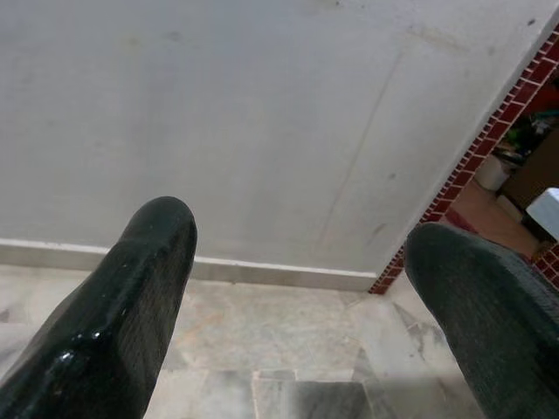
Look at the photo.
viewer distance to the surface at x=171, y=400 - 31.7 in
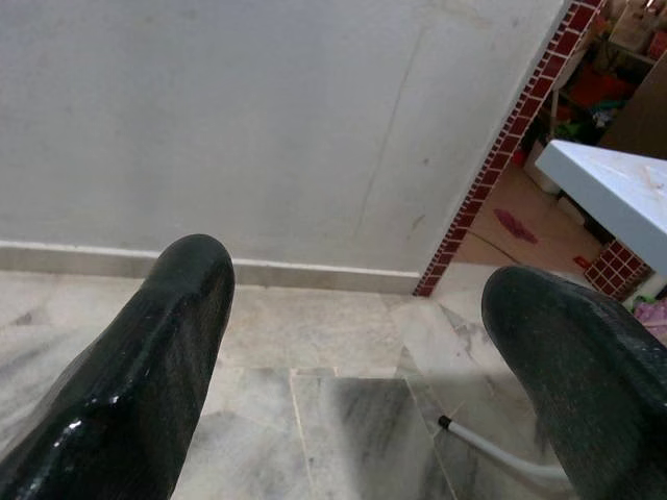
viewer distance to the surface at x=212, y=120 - 35.4 in
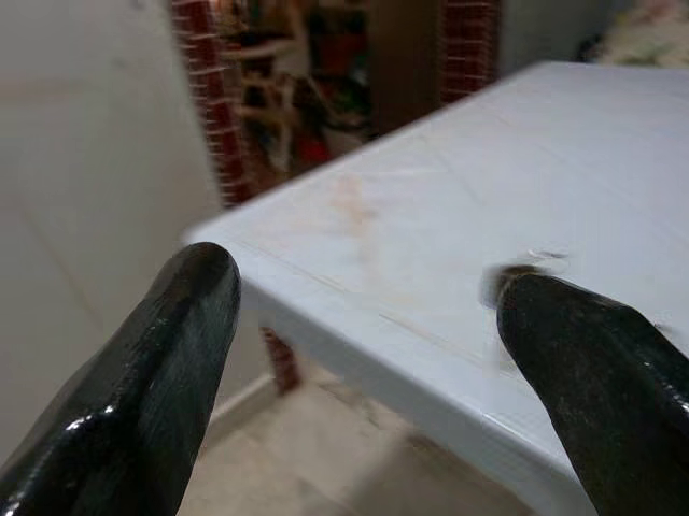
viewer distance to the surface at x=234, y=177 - 32.4 in
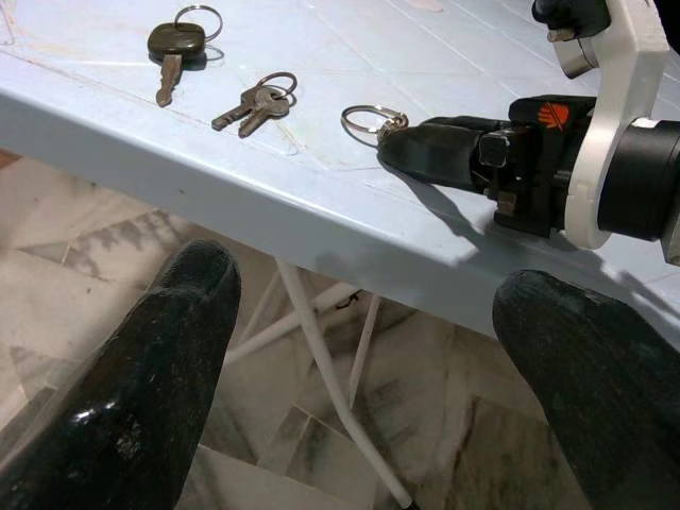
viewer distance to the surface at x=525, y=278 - 3.7 in
